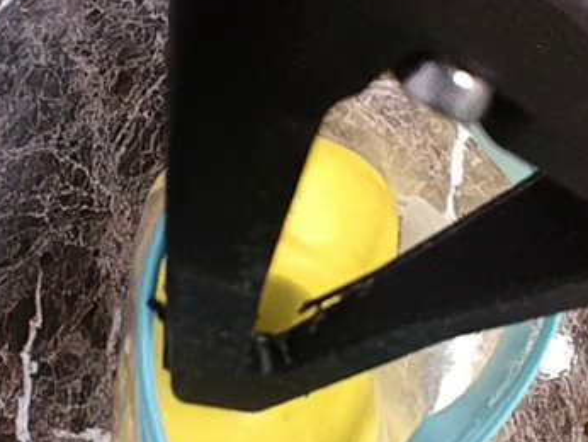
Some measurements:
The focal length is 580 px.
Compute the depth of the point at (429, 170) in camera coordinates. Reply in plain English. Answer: The point at (429, 170) is at a depth of 9.7 in.
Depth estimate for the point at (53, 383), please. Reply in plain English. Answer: The camera is separated from the point at (53, 383) by 7.9 in.
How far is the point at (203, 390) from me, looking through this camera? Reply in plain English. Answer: The depth of the point at (203, 390) is 3.0 in.
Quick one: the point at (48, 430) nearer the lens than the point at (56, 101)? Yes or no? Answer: Yes
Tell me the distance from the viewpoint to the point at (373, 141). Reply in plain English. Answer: The distance between the camera and the point at (373, 141) comes out to 9.7 in.
